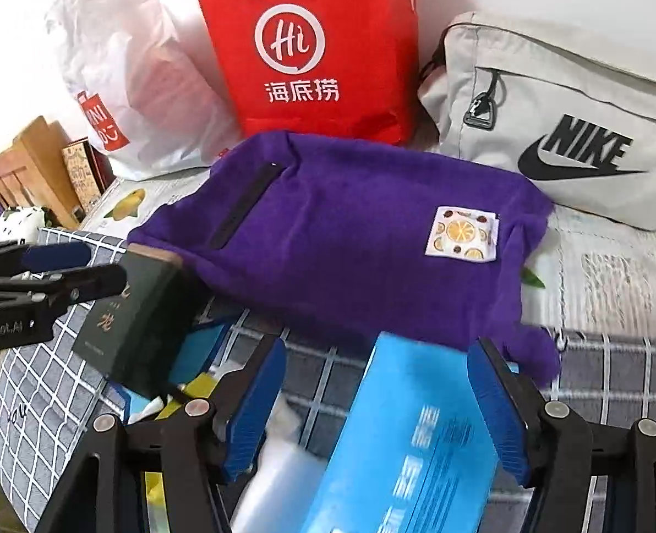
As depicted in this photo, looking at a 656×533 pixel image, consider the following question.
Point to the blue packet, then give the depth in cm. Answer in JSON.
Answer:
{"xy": [403, 463], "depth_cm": 14.8}

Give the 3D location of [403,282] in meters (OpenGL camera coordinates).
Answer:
(0.063, -0.014, -0.278)

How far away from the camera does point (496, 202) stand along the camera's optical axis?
0.977ft

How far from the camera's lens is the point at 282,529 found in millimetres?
147

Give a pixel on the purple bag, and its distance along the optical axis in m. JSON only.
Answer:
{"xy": [347, 242], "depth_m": 0.315}

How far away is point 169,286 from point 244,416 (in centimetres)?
21.2

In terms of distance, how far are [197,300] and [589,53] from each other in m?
0.445

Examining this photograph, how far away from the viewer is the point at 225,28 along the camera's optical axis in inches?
12.24

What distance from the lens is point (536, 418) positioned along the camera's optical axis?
66 millimetres

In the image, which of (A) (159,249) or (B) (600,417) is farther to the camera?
(A) (159,249)

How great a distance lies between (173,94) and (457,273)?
0.400m

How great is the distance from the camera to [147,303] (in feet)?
0.806

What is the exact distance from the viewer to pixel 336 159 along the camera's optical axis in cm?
37.9

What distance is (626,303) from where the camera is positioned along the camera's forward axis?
0.710 feet

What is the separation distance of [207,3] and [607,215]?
515 mm

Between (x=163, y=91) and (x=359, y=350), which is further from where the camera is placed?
(x=163, y=91)

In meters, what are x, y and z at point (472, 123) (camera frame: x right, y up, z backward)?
(0.139, 0.142, -0.291)

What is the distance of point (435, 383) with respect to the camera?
6.68 inches

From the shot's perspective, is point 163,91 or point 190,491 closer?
point 190,491
